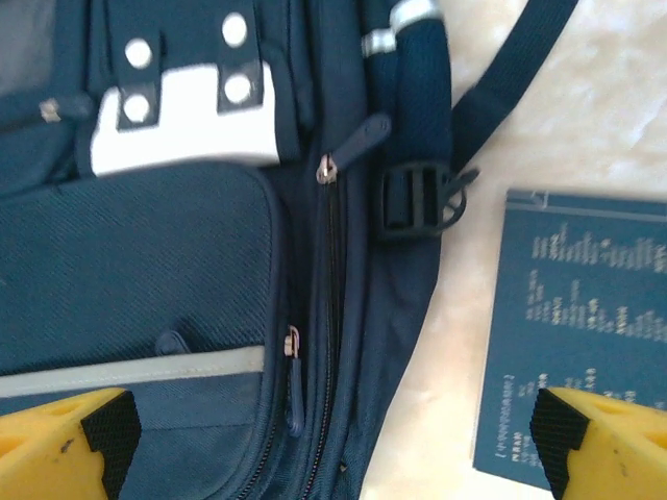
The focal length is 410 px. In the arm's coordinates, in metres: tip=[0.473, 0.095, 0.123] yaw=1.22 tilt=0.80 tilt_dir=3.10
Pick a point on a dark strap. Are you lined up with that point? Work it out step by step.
Dark strap: pixel (492, 99)
Where the gripper would land if lowered vertically: (393, 397)
Gap right in the picture ≈ 0.056 m
Gap up in the picture ≈ 0.147 m
Picture right, in the arm's axes = (cos(yaw), sin(yaw)) = (cos(1.22), sin(1.22)) = (0.344, 0.939)
Picture up, in the arm's axes = (-sin(yaw), cos(yaw)) = (-0.939, 0.344)
Move = gap right · picture right + gap up · picture up = 0.056 · (0.344, 0.939) + 0.147 · (-0.939, 0.344) = (-0.119, 0.103) m
Goal = tip + move = (0.473, 0.095) + (-0.119, 0.103) = (0.354, 0.198) m
Distance to move = √((-0.119)² + 0.103²) = 0.157 m
Lined up (within 0.02 m)? 0.157 ≥ 0.02, so no
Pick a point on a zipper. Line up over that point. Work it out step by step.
Zipper: pixel (373, 130)
Where the gripper would land if lowered vertically: (393, 397)
Gap right in the picture ≈ 0.000 m
Gap up in the picture ≈ 0.110 m
Picture right, in the arm's axes = (cos(yaw), sin(yaw)) = (cos(1.22), sin(1.22)) = (0.344, 0.939)
Picture up, in the arm's axes = (-sin(yaw), cos(yaw)) = (-0.939, 0.344)
Move = gap right · picture right + gap up · picture up = 0.000 · (0.344, 0.939) + 0.110 · (-0.939, 0.344) = (-0.103, 0.038) m
Goal = tip + move = (0.473, 0.095) + (-0.103, 0.038) = (0.370, 0.133) m
Distance to move = √((-0.103)² + 0.038²) = 0.110 m
Lined up before moving (within 0.02 m)? 0.110 ≥ 0.02, so no
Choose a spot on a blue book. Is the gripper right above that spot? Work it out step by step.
Blue book: pixel (579, 323)
Where the gripper would land if lowered vertically: (393, 397)
Gap right in the picture ≈ 0.077 m
Gap up in the picture ≈ 0.028 m
Picture right, in the arm's axes = (cos(yaw), sin(yaw)) = (cos(1.22), sin(1.22)) = (0.344, 0.939)
Picture up, in the arm's axes = (-sin(yaw), cos(yaw)) = (-0.939, 0.344)
Move = gap right · picture right + gap up · picture up = 0.077 · (0.344, 0.939) + 0.028 · (-0.939, 0.344) = (0.000, 0.082) m
Goal = tip + move = (0.473, 0.095) + (0.000, 0.082) = (0.473, 0.177) m
Distance to move = √(0.000² + 0.082²) = 0.082 m
Lined up (within 0.02 m)? 0.082 ≥ 0.02, so no
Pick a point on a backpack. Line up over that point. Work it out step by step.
Backpack: pixel (232, 174)
Where the gripper would land if lowered vertically: (393, 397)
Gap right in the picture ≈ -0.066 m
Gap up in the picture ≈ 0.098 m
Picture right, in the arm's axes = (cos(yaw), sin(yaw)) = (cos(1.22), sin(1.22)) = (0.344, 0.939)
Picture up, in the arm's axes = (-sin(yaw), cos(yaw)) = (-0.939, 0.344)
Move = gap right · picture right + gap up · picture up = -0.066 · (0.344, 0.939) + 0.098 · (-0.939, 0.344) = (-0.115, -0.028) m
Goal = tip + move = (0.473, 0.095) + (-0.115, -0.028) = (0.358, 0.067) m
Distance to move = √((-0.115)² + (-0.028)²) = 0.118 m
Lined up before moving (within 0.02 m)? 0.118 ≥ 0.02, so no
